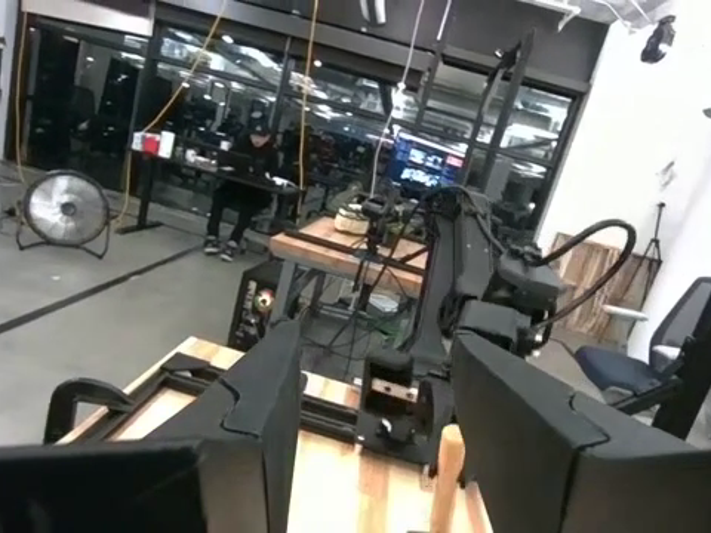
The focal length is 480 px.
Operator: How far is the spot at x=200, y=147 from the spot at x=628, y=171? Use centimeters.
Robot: about 380.4 cm
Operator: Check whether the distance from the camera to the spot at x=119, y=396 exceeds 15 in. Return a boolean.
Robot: true
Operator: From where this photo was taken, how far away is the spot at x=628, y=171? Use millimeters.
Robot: about 4277 mm
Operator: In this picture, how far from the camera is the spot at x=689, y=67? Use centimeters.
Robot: about 393.7 cm
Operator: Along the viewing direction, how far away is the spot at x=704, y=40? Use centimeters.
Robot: about 386.1 cm
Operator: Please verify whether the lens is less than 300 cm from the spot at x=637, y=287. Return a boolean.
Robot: false
